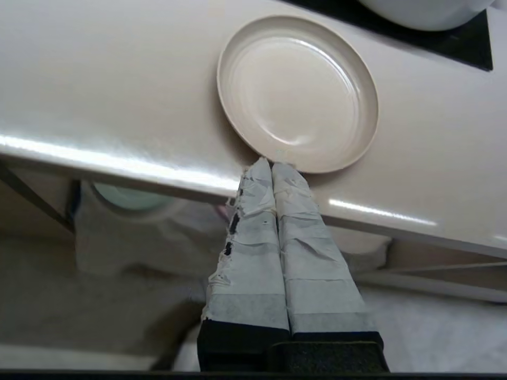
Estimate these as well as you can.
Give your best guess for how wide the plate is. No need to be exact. 19 centimeters
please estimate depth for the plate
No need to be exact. 41 centimeters
